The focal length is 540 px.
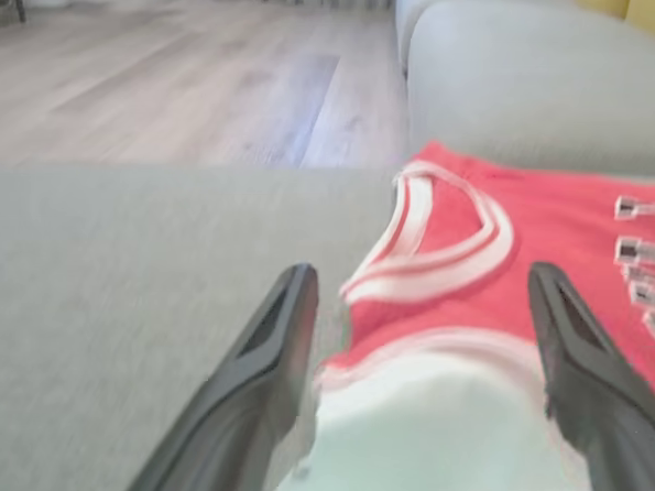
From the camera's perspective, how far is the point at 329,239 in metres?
0.302

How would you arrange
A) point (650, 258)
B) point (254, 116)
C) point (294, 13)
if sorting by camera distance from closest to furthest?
point (650, 258), point (254, 116), point (294, 13)

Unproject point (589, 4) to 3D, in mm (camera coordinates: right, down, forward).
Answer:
(840, -783, 1606)

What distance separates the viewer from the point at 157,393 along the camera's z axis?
0.694ft

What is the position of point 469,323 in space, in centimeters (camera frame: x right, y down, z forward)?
(5.8, 3.2, 21.6)

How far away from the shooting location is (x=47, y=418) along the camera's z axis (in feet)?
0.675

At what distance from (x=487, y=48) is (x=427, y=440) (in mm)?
835

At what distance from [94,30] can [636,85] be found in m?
2.499

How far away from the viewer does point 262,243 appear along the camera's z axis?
30.0 centimetres

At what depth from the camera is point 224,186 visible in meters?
0.375

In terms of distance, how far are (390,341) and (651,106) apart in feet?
1.949

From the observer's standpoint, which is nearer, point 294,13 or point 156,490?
point 156,490

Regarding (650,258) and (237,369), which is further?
(650,258)

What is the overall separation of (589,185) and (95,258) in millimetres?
277

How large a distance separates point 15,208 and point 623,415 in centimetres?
37.2

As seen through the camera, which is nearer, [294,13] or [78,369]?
[78,369]

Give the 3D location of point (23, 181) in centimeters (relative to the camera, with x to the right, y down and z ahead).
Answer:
(-20.4, -4.4, 39.8)

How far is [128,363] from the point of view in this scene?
0.741ft

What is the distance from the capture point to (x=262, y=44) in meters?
2.435

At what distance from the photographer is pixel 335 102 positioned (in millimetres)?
1748

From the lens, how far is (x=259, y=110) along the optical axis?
65.66 inches

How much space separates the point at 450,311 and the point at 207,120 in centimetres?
145.0

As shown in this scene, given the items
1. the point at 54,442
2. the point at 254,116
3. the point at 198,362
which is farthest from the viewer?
the point at 254,116
